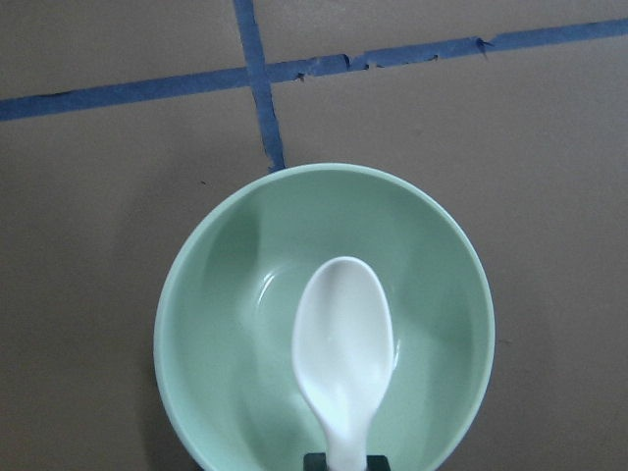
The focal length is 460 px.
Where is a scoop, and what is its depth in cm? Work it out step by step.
Position in the image: (343, 343)
Endpoints: (292, 364), (394, 364)
Size in the image = 394 − 292 = 102 px
Physical size ≈ 3.8 cm
Distance = focal length × physical size / size in the image = 460 × 3.8 / 102 = 17.1 cm
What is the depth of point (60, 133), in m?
0.212
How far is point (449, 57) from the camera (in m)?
0.252
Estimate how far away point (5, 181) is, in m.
0.207
